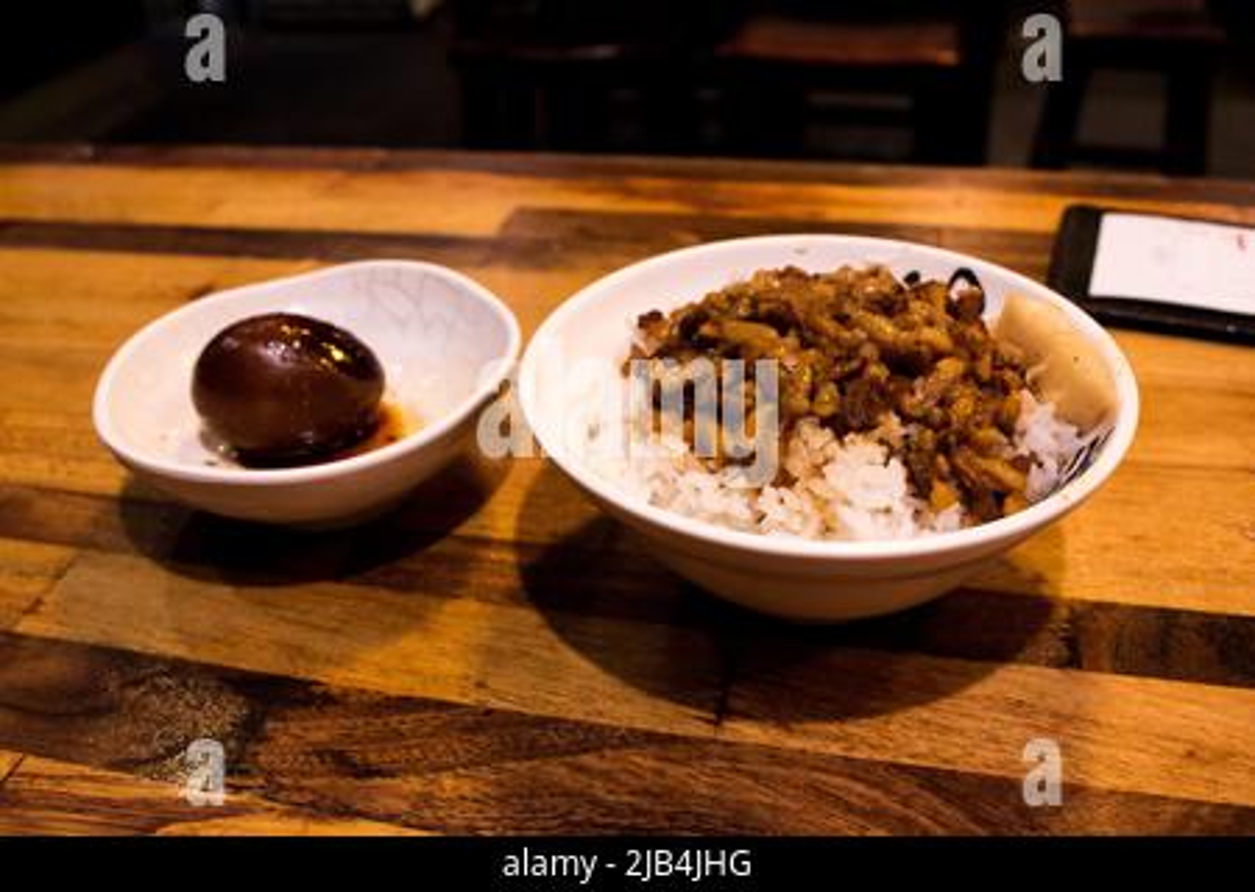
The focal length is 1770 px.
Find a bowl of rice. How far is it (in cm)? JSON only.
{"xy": [826, 413], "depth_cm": 42.4}
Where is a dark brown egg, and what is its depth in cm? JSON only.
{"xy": [288, 388], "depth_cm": 45.7}
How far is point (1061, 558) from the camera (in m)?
0.450
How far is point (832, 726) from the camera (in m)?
0.407
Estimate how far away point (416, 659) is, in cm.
43.2
